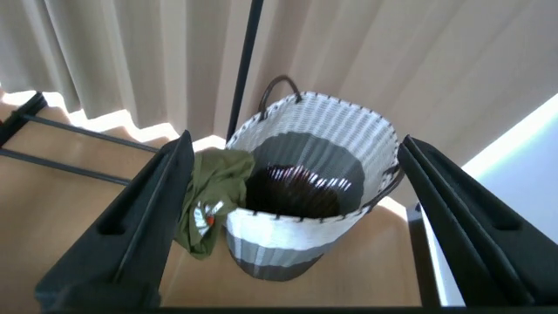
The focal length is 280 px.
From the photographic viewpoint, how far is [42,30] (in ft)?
2.658

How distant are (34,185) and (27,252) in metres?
0.221

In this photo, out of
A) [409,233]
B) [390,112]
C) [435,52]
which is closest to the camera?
[435,52]

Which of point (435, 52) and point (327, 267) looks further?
point (327, 267)

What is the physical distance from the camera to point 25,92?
1026mm

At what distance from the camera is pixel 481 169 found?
0.932 m

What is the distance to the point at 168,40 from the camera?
0.821 m

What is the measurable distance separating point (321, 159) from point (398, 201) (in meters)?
0.462

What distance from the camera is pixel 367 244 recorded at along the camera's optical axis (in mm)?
1079

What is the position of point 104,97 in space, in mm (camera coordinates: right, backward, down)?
(-638, -1009, -213)

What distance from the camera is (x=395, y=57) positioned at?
0.745 metres

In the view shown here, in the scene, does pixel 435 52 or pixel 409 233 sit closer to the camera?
pixel 435 52

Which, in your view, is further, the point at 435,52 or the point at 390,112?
the point at 390,112

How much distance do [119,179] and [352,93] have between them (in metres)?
0.810

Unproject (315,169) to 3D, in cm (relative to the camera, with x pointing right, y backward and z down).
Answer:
(12.3, -98.0, 4.7)

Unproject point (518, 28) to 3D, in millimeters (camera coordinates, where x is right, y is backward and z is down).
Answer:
(551, -646, -295)

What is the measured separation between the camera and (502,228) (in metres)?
0.109

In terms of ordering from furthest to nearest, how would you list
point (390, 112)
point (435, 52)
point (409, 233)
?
point (409, 233)
point (390, 112)
point (435, 52)

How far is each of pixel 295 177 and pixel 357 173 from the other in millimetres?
228

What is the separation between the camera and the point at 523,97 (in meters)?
0.770

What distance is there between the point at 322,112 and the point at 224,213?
44.7cm

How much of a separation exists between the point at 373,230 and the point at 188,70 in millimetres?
896

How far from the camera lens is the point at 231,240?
66.0 cm
